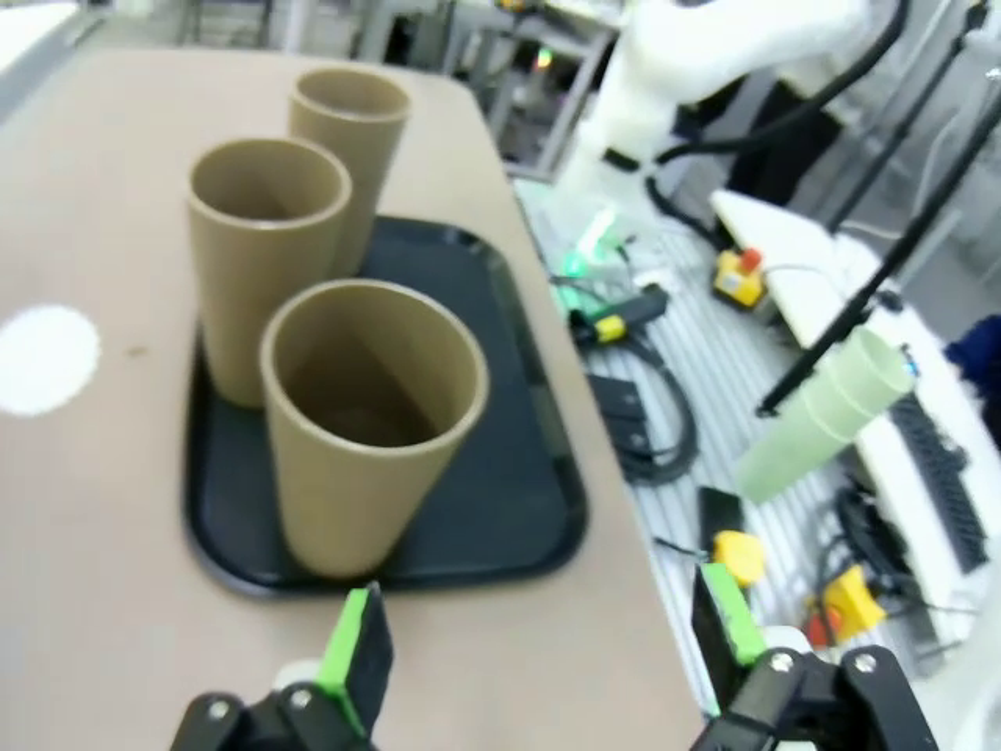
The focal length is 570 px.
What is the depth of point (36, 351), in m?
0.314
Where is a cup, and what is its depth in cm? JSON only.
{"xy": [377, 382], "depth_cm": 28.8}
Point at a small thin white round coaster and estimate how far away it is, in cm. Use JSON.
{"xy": [50, 343], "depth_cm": 32.1}
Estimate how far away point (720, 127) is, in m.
2.932
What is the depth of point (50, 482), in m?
0.270
